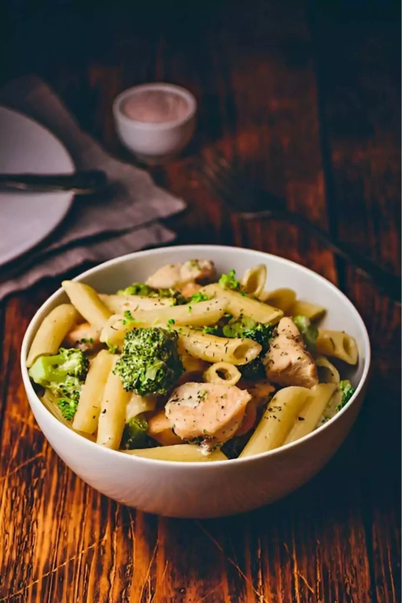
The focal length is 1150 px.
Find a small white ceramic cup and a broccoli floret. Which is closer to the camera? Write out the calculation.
Small white ceramic cup: pixel (152, 132), depth ≈ 81.1 cm
Broccoli floret: pixel (149, 361), depth ≈ 52.0 cm
Comparison: 52.0 < 81.1
Answer: broccoli floret
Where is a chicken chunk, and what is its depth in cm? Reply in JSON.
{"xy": [206, 411], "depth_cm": 51.7}
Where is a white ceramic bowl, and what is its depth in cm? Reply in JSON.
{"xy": [223, 474], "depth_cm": 50.4}
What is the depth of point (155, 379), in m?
0.53
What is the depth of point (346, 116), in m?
0.90
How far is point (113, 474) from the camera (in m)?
0.52
